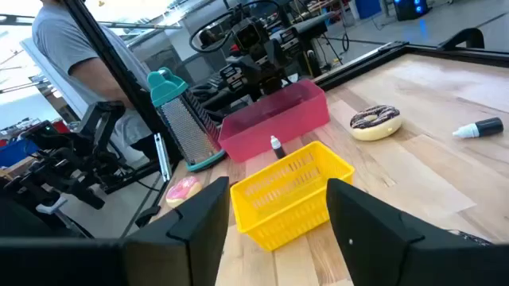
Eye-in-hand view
Depth-wise, along the approach, the chocolate donut located at column 375, row 119 lies in front of the fingers by 32 centimeters.
The arm's lateral step to align the jaws with the chocolate donut located at column 375, row 119 is 19 centimeters right.
